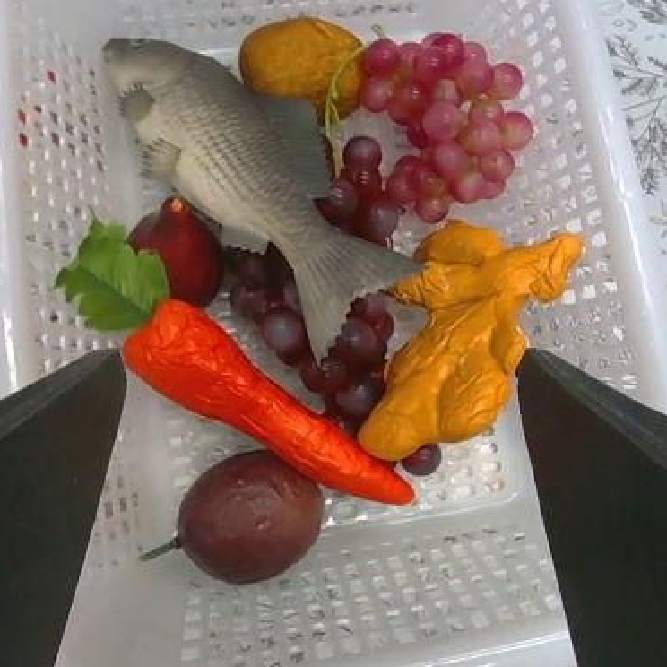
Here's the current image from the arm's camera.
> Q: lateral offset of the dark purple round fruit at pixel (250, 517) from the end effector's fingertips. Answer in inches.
left by 1.2
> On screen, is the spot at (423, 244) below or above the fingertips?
above
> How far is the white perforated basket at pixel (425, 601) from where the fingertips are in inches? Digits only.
8.0
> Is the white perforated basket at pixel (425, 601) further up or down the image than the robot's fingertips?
down
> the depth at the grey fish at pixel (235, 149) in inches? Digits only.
12.6
